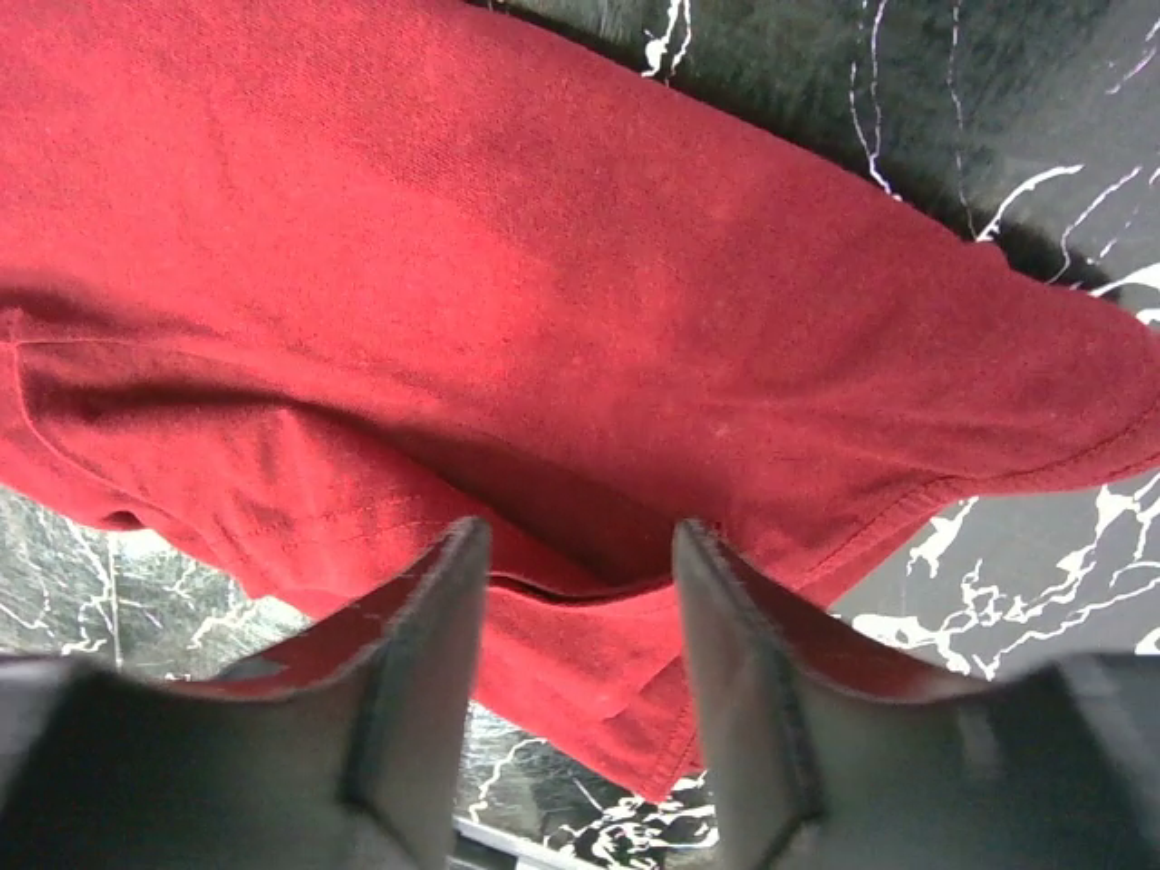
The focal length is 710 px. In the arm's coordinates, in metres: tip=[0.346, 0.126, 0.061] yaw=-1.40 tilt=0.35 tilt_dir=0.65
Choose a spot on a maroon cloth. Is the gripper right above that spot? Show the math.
Maroon cloth: at (365, 272)
Where the gripper would land: (608, 431)
Offset right in the picture: about -0.058 m
Offset up in the picture: about 0.041 m
Picture right, in the arm's axes = (cos(yaw), sin(yaw)) = (cos(-1.40), sin(-1.40)) = (0.170, -0.985)
Picture up, in the arm's axes = (-sin(yaw), cos(yaw)) = (0.985, 0.170)
Move = offset right * picture right + offset up * picture up = -0.058 * (0.170, -0.985) + 0.041 * (0.985, 0.170) = (0.031, 0.064) m
Target = tip + move = (0.346, 0.126) + (0.031, 0.064) = (0.377, 0.190) m
Length of the move = sqrt(0.031^2 + 0.064^2) = 0.071 m
Lined up (within 0.02 m)? 0.071 >= 0.02, so no
